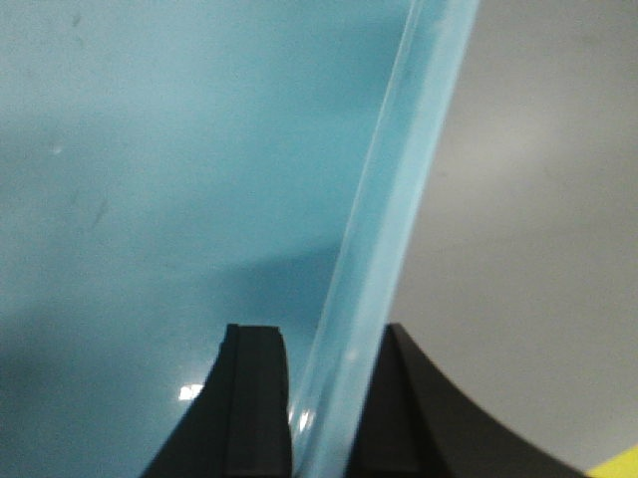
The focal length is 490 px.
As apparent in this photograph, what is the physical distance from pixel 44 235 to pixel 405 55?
0.154 m

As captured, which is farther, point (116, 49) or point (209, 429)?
point (116, 49)

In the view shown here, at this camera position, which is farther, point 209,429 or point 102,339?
point 102,339

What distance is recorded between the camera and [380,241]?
0.171 m

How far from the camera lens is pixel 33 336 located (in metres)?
0.174

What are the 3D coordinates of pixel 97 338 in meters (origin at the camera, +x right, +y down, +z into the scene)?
(-0.080, 0.042, 0.178)

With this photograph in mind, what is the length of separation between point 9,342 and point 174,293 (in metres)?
0.057

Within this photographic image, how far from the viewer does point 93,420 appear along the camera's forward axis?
178mm

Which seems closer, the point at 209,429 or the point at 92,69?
the point at 209,429

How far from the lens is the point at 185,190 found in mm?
185

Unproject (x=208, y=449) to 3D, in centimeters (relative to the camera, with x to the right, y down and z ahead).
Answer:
(-1.7, 3.4, 7.4)

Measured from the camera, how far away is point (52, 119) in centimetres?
17.6

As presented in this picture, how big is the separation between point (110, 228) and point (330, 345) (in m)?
0.091

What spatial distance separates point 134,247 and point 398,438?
131 mm

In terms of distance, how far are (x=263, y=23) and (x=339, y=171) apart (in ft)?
0.210

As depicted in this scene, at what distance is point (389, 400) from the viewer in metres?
0.089

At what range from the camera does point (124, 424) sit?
0.180m

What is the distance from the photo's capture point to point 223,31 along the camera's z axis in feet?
0.615

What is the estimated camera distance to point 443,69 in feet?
0.641

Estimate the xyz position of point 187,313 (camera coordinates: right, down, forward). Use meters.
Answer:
(-0.049, 0.034, 0.184)

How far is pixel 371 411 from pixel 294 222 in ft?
0.375
